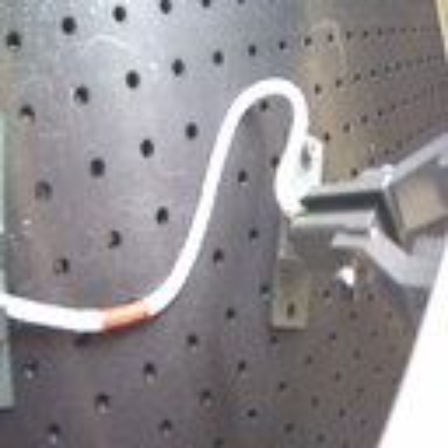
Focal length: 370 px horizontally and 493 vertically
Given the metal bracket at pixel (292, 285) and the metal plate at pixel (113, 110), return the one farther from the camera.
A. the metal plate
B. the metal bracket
B
